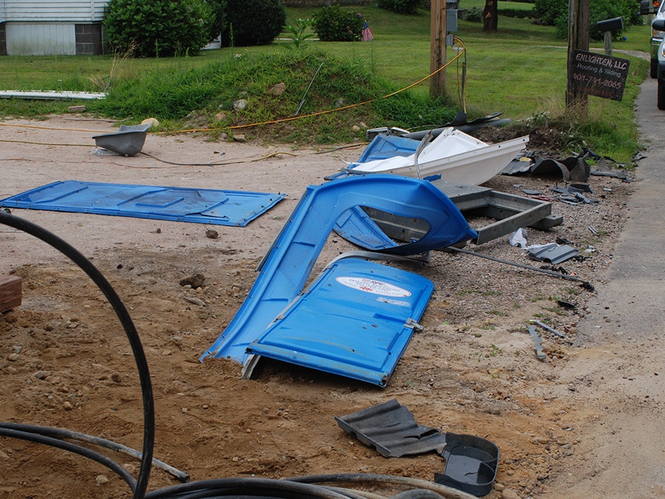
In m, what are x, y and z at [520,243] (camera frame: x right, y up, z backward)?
(1.67, 0.05, -6.80)

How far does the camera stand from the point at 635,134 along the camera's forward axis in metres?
11.9

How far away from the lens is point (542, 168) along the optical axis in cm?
935

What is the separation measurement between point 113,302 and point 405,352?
2.66 metres

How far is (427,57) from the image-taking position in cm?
2000

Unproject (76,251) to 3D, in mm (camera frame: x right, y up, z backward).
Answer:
(-725, -5, -2180)

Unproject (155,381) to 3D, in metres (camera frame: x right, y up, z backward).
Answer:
(-0.93, -0.69, -4.04)

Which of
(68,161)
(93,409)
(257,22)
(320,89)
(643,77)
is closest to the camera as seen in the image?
(93,409)

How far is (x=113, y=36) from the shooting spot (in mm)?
21393

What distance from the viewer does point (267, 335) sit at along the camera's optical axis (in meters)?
4.37

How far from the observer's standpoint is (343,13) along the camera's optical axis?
25.8 meters

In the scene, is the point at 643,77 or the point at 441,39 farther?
the point at 643,77

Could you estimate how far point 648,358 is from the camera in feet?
14.6

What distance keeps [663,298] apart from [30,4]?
858 inches

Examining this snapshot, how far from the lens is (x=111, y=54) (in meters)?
22.2

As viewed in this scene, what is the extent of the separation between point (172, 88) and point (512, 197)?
7500mm

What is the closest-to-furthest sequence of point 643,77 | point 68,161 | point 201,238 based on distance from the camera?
point 201,238 < point 68,161 < point 643,77

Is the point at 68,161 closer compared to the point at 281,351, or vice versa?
the point at 281,351

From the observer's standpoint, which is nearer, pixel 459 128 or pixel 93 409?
pixel 93 409

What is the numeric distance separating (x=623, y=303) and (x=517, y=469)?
2.47 m

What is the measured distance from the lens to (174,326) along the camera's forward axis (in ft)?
15.6

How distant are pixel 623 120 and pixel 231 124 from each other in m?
6.44

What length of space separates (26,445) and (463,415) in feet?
6.68
